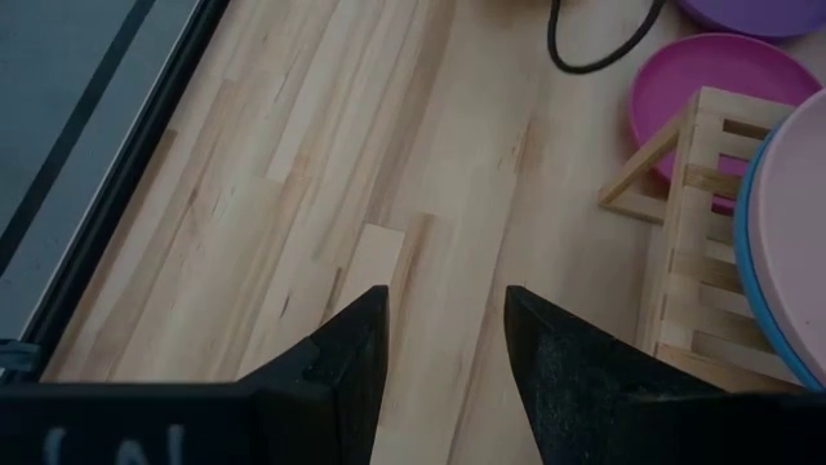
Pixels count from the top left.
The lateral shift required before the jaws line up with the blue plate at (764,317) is 6 inches to the right.
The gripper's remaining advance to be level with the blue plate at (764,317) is 3 inches.
